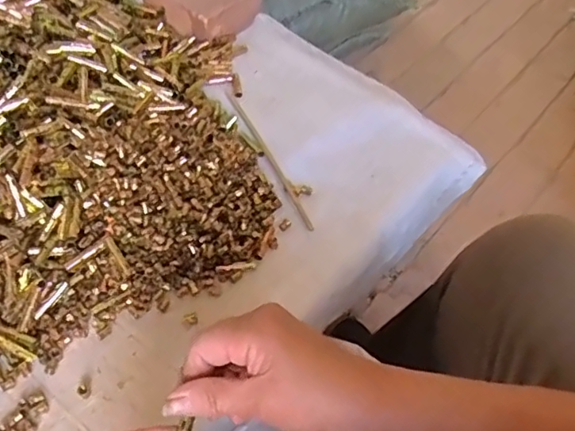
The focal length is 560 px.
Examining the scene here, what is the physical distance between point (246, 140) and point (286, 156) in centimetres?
5.0

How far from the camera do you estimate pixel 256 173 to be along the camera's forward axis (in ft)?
1.926

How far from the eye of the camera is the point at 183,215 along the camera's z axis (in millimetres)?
517

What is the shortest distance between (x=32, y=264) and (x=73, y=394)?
121 mm

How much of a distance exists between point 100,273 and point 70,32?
0.843 feet

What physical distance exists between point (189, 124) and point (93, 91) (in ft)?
0.332

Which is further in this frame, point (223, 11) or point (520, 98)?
point (520, 98)

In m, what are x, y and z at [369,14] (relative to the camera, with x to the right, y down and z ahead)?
(0.180, -0.441, 1.230)

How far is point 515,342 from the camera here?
513 millimetres

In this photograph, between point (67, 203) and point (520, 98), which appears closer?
point (67, 203)

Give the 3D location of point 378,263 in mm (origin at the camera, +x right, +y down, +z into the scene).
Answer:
(91, 48, 565)

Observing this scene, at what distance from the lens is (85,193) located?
501 millimetres

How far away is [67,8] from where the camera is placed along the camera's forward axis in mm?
605

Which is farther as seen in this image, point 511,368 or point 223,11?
point 223,11

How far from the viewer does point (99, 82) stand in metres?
0.560

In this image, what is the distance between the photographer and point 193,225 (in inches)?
20.49

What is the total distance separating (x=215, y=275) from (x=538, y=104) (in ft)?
3.797

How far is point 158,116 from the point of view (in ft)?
1.867

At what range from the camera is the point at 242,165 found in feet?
1.912

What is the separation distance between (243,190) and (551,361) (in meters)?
0.323

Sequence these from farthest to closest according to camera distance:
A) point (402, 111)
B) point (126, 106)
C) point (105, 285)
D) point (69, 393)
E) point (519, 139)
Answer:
point (519, 139)
point (402, 111)
point (126, 106)
point (105, 285)
point (69, 393)

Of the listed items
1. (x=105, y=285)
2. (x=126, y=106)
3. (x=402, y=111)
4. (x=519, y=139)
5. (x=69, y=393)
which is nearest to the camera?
(x=69, y=393)

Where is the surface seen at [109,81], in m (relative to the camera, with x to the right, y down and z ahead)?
(-0.184, -0.139, 0.566)
